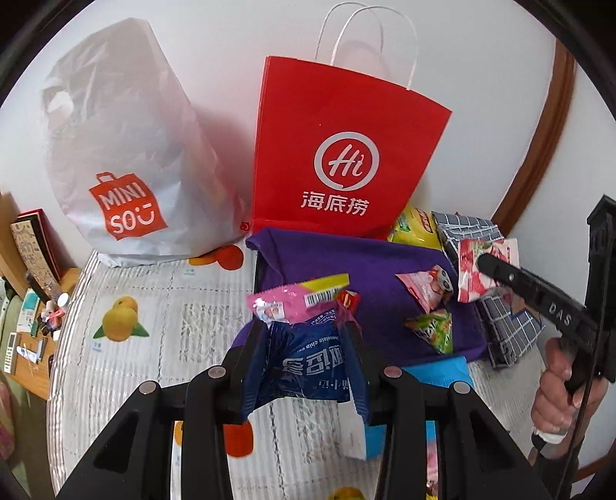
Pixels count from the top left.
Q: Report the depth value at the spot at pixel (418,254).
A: Around 38.3 cm
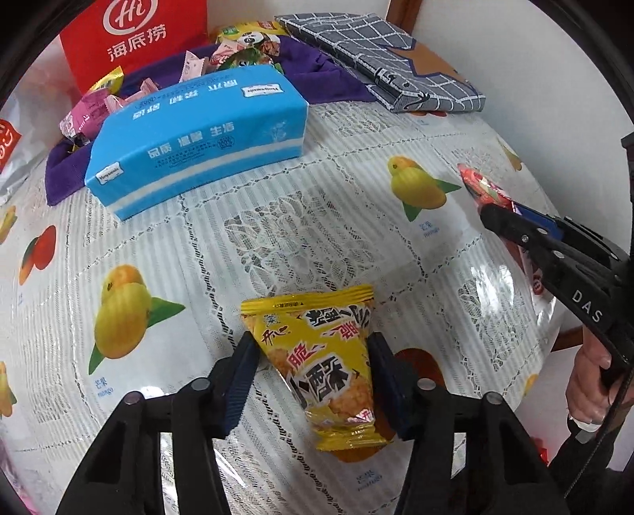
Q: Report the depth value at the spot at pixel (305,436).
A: Around 11.1 cm
